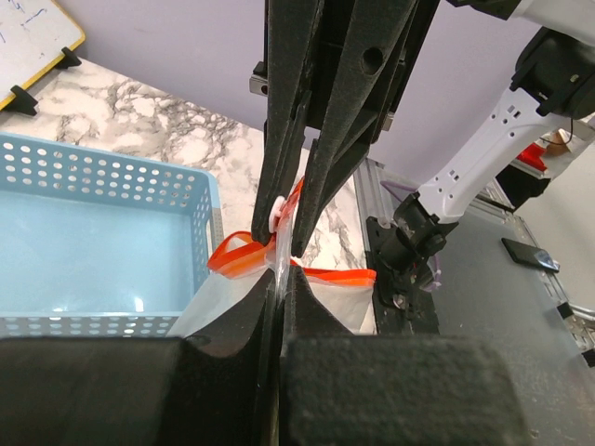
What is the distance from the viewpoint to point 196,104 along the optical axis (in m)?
0.756

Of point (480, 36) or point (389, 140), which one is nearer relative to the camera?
point (480, 36)

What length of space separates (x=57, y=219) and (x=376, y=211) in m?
0.548

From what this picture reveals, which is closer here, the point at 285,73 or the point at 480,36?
the point at 285,73

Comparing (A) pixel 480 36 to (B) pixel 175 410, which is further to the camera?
(A) pixel 480 36

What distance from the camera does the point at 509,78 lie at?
28.11 inches

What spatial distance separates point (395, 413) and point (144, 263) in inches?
18.13

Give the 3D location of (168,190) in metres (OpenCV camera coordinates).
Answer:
(-0.174, -0.049, 0.479)

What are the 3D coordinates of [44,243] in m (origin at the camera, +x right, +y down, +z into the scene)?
(-0.288, 0.018, 0.405)

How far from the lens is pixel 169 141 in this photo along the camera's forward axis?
2.001 feet

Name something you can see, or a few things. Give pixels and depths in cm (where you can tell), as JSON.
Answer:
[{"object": "orange zipper", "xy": [244, 256], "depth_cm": 19.7}, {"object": "white zipper slider", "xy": [274, 216], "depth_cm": 14.8}, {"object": "blue mesh basket", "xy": [102, 176]}]

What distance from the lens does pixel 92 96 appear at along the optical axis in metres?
0.599

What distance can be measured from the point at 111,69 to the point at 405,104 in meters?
0.597

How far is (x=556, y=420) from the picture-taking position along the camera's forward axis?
582 mm

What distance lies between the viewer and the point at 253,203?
603 millimetres

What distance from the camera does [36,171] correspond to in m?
0.415

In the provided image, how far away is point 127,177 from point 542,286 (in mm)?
903

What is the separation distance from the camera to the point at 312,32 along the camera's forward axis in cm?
13.4
